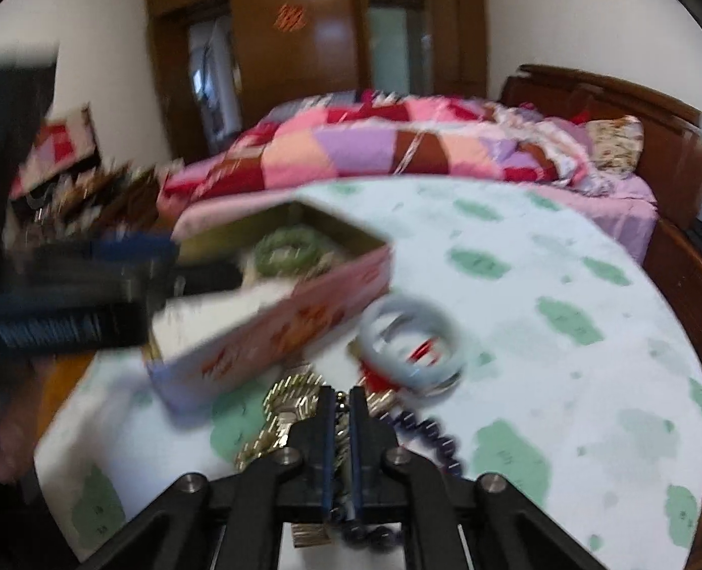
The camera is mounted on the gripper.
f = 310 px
estimated depth of the surface at (138, 486): 12.2 centimetres.
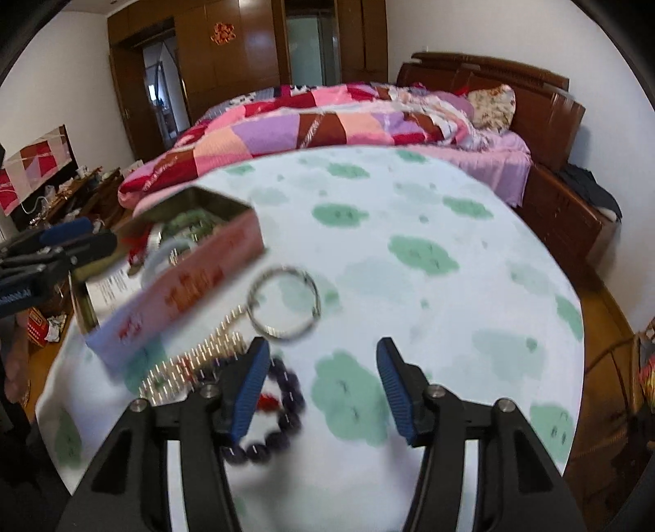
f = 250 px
estimated depth of the surface at (351, 123): 83.7 centimetres.
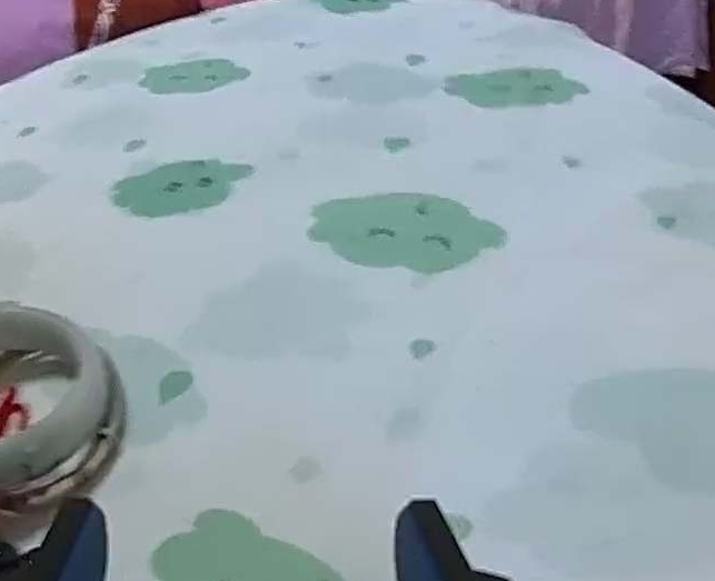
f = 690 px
estimated depth of the surface at (79, 433): 17.3 centimetres.
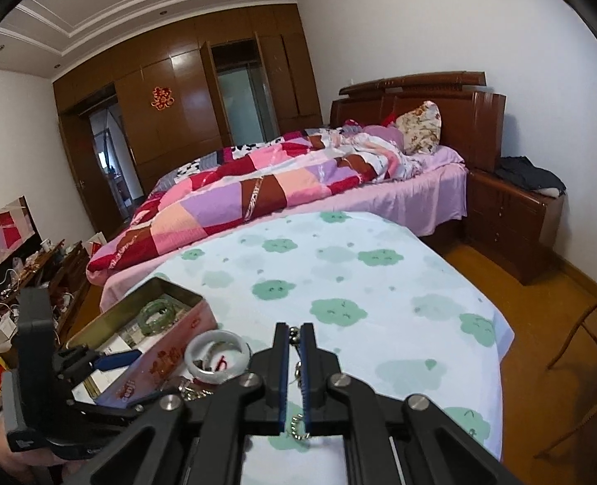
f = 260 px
estimated depth of the surface at (379, 272): 34.2 centimetres.
